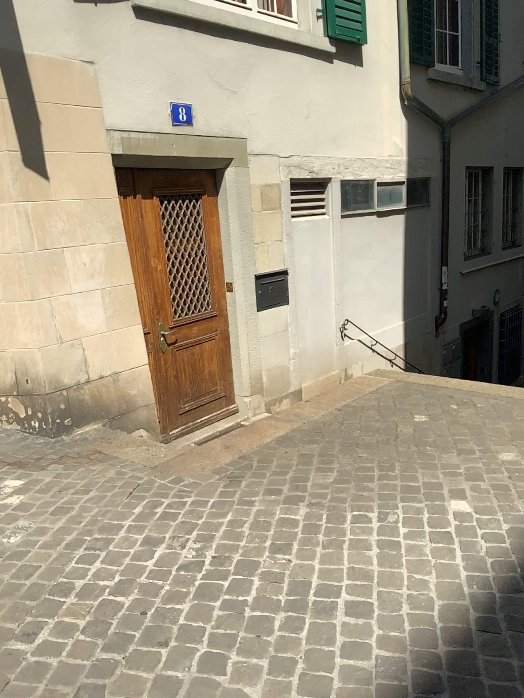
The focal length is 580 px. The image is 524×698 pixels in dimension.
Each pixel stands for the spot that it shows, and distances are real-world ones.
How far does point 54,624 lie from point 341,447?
187cm

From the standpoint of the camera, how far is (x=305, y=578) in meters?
2.17

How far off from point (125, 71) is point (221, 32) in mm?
1083

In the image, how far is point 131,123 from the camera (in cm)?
423

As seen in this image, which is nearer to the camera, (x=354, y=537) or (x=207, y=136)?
(x=354, y=537)

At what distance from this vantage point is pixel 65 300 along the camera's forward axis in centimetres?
385

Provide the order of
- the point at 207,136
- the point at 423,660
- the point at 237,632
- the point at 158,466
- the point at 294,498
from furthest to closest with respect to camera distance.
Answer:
the point at 207,136, the point at 158,466, the point at 294,498, the point at 237,632, the point at 423,660

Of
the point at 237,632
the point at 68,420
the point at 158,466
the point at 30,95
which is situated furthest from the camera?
the point at 68,420

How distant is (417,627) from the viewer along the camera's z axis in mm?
1906

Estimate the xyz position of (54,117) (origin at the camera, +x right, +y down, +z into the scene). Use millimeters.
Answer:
(-1347, -1485, 3764)

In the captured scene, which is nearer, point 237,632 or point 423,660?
point 423,660

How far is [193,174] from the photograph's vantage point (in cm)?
494

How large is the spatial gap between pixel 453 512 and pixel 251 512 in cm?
90

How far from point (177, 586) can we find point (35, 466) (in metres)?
1.52

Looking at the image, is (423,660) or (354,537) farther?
(354,537)

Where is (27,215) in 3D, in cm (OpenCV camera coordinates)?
(-147, -82, 363)

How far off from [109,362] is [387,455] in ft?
6.67

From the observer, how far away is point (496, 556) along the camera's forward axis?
7.40ft

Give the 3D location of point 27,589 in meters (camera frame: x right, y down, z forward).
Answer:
(-0.88, 0.90, 2.17)

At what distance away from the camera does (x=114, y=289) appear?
413 cm

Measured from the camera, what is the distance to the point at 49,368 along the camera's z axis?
12.5ft

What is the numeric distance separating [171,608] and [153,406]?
242 cm

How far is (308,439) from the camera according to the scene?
11.8ft
